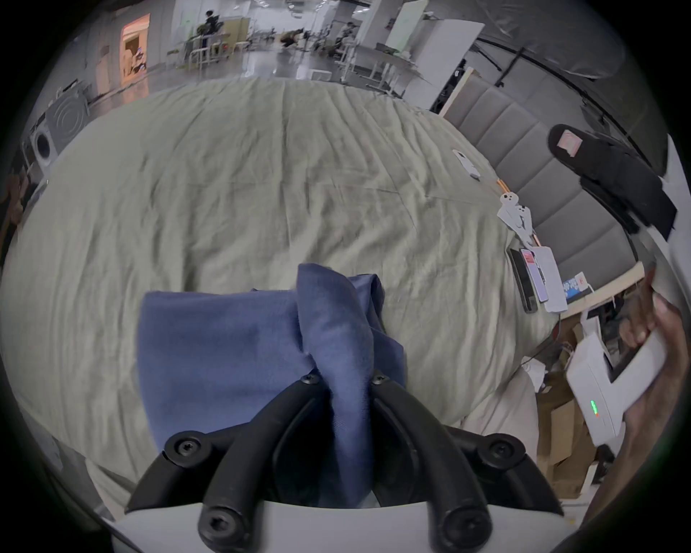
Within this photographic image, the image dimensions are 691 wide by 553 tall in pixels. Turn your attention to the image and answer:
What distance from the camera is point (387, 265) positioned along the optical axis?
26.4 centimetres

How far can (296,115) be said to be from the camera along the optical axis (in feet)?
1.254

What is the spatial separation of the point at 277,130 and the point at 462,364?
1.706 ft

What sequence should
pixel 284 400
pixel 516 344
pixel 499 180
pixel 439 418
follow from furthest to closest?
pixel 499 180
pixel 516 344
pixel 439 418
pixel 284 400

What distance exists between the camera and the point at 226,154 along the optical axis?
0.871 ft

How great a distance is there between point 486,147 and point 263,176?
96.6 centimetres

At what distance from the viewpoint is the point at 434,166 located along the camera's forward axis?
451 millimetres

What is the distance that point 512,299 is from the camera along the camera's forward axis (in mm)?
337

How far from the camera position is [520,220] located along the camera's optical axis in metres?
0.500

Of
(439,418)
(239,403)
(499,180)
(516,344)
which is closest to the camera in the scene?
(239,403)

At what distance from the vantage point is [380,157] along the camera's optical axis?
1.262 feet

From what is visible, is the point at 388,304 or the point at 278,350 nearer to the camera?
the point at 278,350

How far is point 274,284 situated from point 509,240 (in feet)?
1.873

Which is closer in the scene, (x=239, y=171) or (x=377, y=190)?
(x=239, y=171)

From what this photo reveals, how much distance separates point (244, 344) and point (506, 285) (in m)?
0.465

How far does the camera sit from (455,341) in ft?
0.813

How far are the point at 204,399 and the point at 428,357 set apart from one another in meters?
0.241

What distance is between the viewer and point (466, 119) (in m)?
0.704

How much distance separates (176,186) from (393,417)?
0.356 meters

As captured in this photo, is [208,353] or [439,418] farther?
[439,418]

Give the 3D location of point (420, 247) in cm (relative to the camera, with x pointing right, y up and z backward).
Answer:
(11.6, 4.5, -30.1)

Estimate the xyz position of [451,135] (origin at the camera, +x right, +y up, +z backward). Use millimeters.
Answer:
(467, 631, -688)

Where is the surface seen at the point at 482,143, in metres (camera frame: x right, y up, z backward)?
(0.633, 0.618, -0.675)
